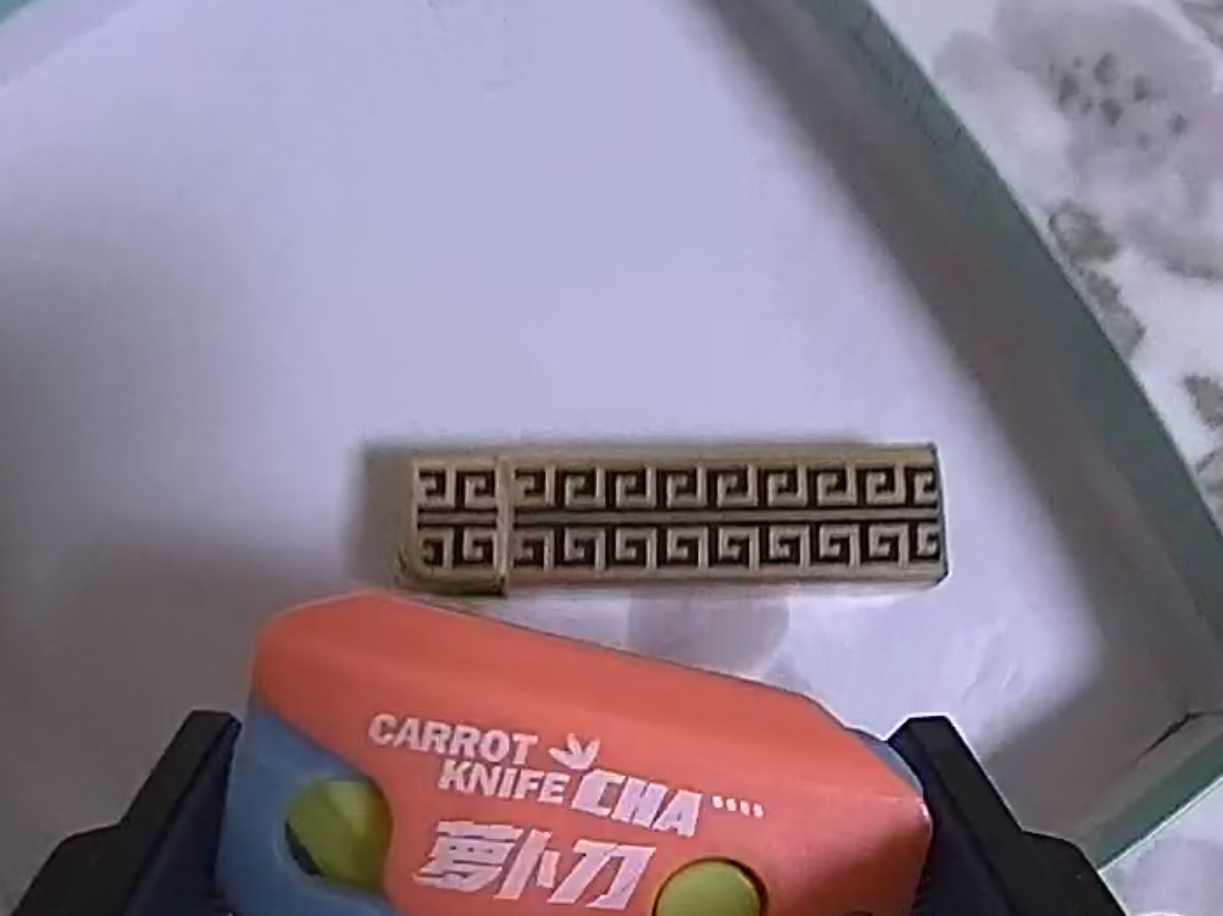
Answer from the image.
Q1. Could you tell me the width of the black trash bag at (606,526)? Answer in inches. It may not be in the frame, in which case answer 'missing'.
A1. missing

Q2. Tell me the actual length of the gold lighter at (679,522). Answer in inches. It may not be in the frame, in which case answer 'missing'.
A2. 3.2 inches.

